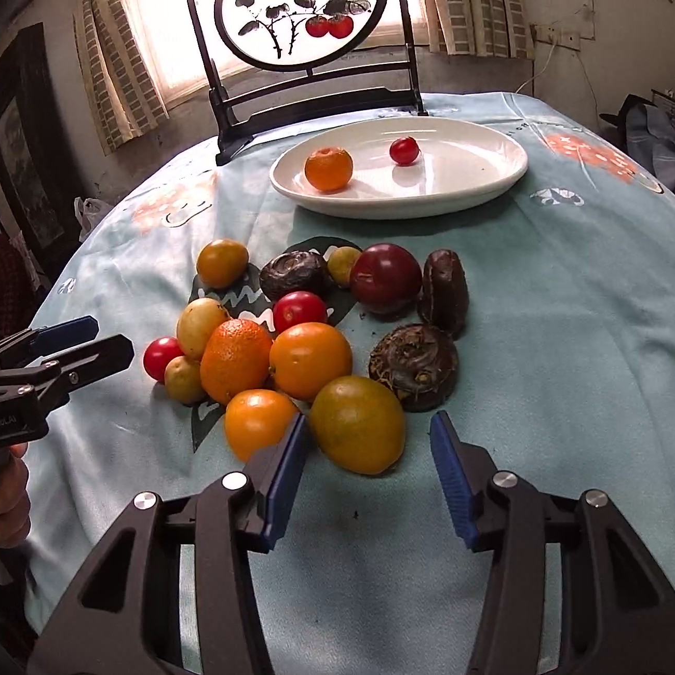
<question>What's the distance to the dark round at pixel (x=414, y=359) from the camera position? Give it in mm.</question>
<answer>143</answer>
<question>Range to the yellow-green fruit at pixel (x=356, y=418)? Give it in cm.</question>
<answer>11.8</answer>
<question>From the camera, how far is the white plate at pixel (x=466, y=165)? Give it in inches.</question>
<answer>11.5</answer>
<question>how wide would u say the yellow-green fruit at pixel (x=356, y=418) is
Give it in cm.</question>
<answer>3.9</answer>
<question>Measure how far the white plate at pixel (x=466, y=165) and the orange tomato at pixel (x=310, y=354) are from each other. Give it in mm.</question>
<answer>275</answer>
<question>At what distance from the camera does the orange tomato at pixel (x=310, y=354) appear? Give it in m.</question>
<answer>0.140</answer>
